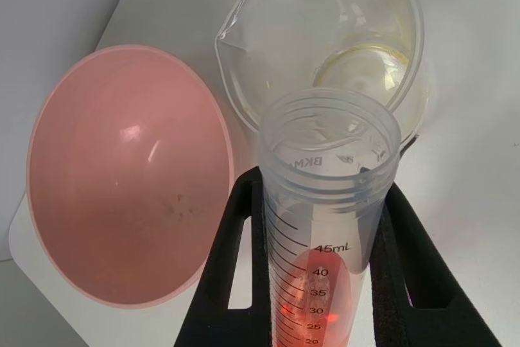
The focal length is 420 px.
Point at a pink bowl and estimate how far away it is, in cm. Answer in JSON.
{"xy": [131, 172], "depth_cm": 30.3}
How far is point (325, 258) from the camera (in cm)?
10.7
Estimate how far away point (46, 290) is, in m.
0.365
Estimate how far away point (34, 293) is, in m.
0.445
